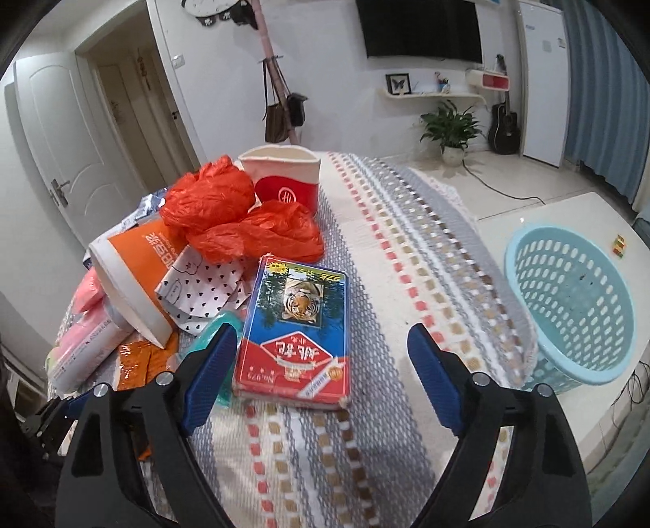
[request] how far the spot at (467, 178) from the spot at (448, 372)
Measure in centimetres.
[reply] 193.0 centimetres.
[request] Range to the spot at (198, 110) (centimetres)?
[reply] 133.7 centimetres.
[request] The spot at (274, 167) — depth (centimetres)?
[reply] 19.7 centimetres.
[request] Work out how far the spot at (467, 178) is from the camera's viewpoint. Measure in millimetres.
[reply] 1568 millimetres.
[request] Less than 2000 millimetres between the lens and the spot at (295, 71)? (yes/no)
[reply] Yes.
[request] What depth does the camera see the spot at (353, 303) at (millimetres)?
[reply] 171 millimetres.
